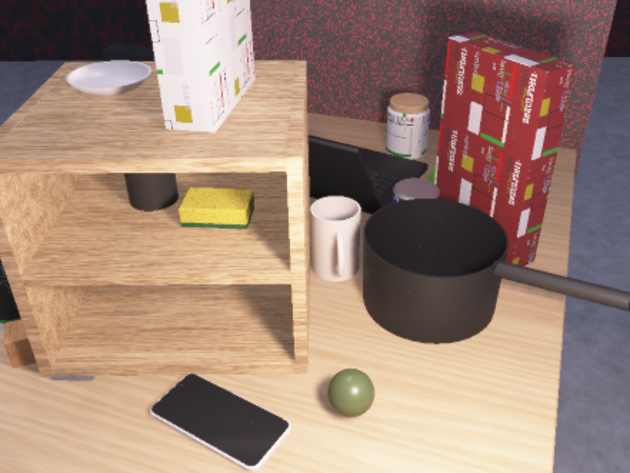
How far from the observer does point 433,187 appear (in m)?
1.010

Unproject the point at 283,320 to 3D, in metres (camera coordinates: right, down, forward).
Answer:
(-0.043, 0.117, 0.894)

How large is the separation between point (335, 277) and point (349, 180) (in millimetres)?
180

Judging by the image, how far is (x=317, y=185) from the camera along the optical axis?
1.148 metres

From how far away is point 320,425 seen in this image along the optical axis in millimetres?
762

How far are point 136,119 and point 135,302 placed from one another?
30.0 centimetres

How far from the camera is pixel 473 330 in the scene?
34.51 inches

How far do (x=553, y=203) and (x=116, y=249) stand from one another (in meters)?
0.790

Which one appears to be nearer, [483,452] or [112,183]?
[483,452]

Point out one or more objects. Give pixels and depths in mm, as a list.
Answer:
- ball [350,392]: 738 mm
- box [502,133]: 925 mm
- sponge [216,207]: 811 mm
- pot [445,252]: 1012 mm

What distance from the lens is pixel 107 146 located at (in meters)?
0.689

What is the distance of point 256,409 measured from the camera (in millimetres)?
773

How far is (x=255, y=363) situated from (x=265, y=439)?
11.5cm

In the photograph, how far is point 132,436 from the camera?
75.4 centimetres

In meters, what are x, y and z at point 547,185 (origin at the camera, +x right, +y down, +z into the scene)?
(0.346, -0.076, 0.947)

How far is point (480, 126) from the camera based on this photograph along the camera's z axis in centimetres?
95.7
